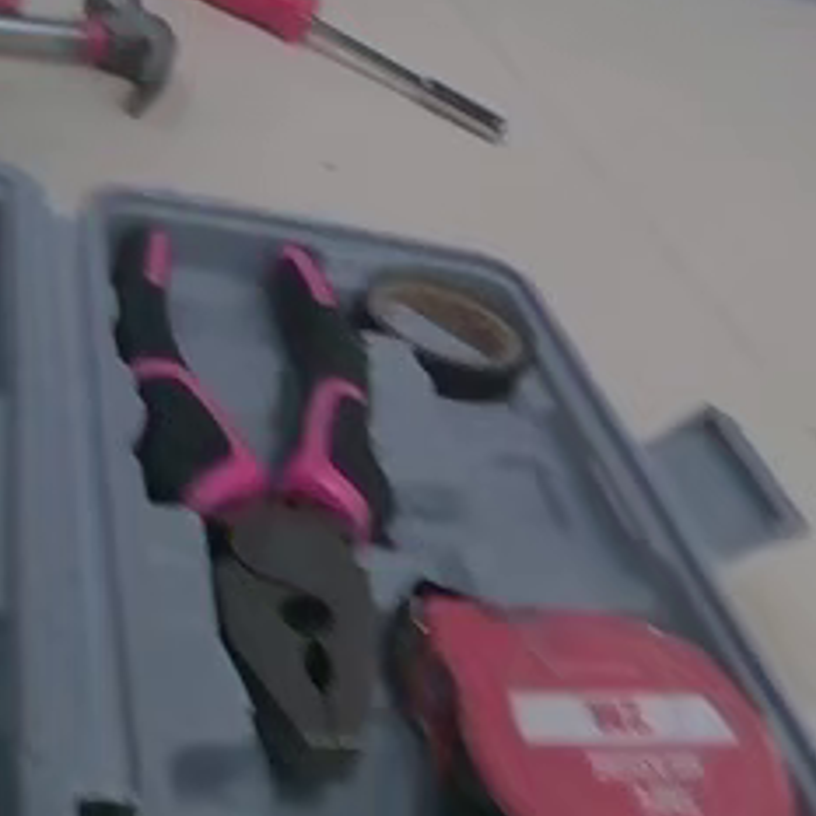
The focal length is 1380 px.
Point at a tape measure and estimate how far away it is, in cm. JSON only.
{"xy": [597, 747], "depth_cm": 23.2}
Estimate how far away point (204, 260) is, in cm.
34.8
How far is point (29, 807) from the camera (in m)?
0.185
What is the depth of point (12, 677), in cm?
20.4
